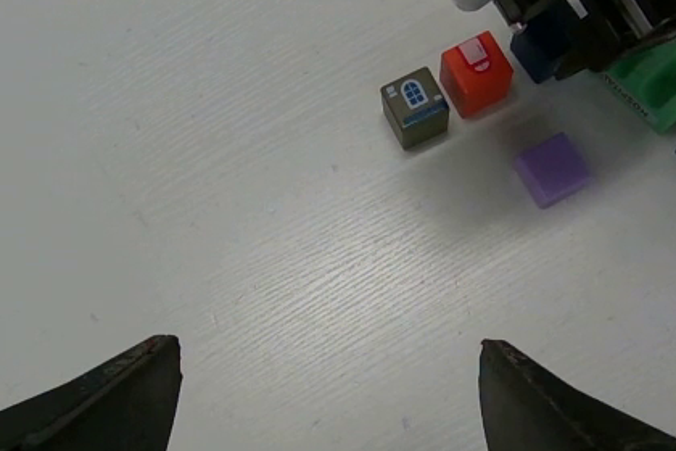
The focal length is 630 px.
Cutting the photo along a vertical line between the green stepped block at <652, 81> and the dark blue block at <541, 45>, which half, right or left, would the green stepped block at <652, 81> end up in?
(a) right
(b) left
a

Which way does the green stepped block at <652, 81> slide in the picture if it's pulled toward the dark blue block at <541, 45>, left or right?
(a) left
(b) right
a

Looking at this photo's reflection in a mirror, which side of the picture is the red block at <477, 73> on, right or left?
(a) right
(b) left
b

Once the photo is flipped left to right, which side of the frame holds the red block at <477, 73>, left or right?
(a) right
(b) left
b

